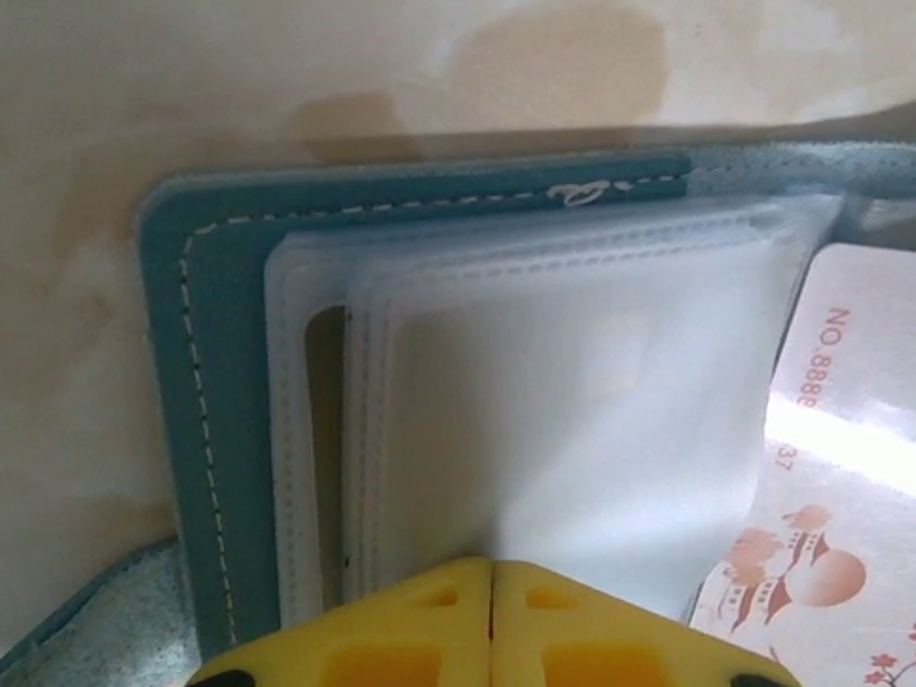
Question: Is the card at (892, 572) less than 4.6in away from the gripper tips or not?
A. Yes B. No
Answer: A

